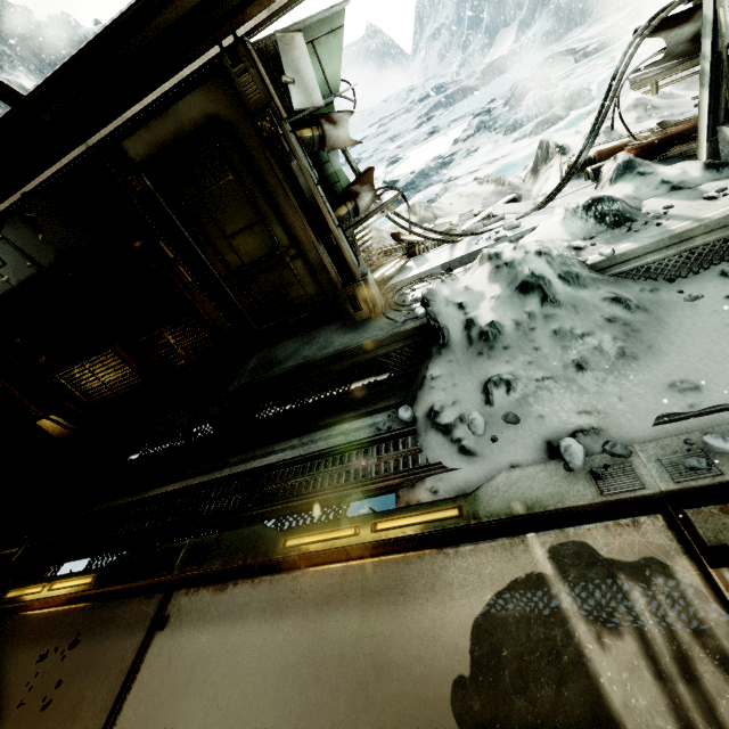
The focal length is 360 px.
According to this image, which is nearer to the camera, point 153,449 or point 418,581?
point 418,581

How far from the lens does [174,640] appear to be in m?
2.65

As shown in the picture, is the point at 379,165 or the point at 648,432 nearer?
the point at 648,432

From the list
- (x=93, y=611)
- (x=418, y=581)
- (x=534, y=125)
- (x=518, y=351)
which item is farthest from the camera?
(x=534, y=125)

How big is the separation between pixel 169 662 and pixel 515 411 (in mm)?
3041

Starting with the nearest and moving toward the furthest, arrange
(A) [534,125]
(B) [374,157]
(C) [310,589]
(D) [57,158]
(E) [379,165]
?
(C) [310,589] → (D) [57,158] → (A) [534,125] → (E) [379,165] → (B) [374,157]

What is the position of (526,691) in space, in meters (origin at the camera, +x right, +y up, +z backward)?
(0.74, -1.49, -1.66)

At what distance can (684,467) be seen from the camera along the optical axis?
202 cm

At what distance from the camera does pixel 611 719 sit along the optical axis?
149 cm

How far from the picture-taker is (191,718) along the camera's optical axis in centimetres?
220

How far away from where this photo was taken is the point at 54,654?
3.06 m

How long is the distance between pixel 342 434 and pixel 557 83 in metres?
20.3

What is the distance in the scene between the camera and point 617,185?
388 cm

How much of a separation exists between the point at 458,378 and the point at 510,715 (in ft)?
6.83

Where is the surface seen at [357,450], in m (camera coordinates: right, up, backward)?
(-0.07, -0.78, -3.29)

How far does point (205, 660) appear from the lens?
2.44m

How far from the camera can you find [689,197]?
325 centimetres

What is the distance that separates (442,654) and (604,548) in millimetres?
1019

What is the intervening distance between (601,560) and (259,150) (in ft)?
14.0

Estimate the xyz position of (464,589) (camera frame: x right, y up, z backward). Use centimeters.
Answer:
(57, -129, -208)

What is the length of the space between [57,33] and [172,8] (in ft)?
190

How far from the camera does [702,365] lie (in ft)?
7.96

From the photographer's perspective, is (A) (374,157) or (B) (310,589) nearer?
(B) (310,589)
